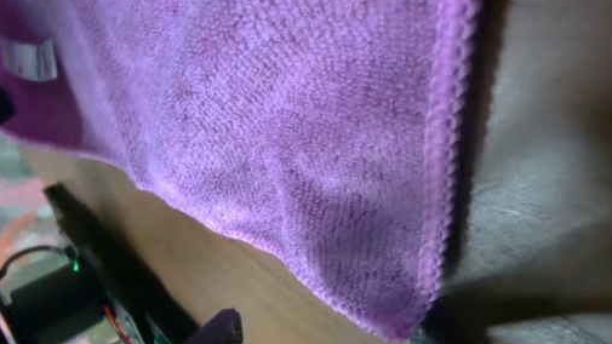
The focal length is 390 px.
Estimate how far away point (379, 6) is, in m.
0.07
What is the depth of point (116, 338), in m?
0.37
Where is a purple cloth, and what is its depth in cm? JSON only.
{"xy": [264, 92], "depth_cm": 9.6}
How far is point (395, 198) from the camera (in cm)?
7.9
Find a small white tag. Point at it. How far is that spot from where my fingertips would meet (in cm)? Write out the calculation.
Where the fingertips would meet: at (323, 338), depth ≈ 9.5 cm
Small white tag: at (28, 57), depth ≈ 21.2 cm
Ahead = object depth − fingertip depth = 21.2 − 9.5 = 11.7 cm
Right of the fingertips ≈ -16.1 cm
Down from the fingertips ≈ -11.0 cm
Distance = √(ahead² + right² + down²) = √(11.7² + (-16.1)² + (-11.0)²) = 22.7 cm
